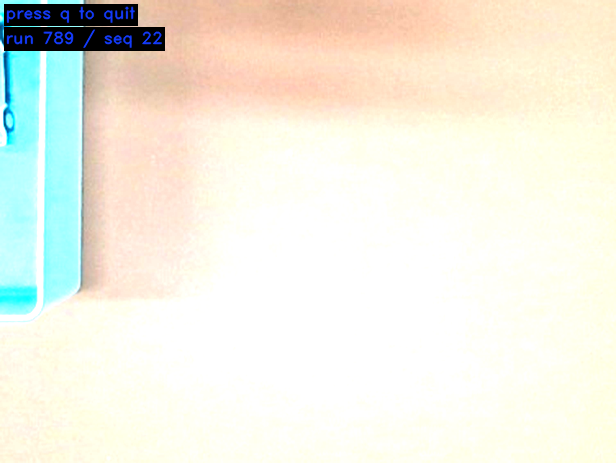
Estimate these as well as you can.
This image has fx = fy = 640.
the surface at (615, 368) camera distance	572 mm
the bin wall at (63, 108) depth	529 mm
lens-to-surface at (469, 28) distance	573 mm
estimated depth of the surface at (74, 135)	559 mm
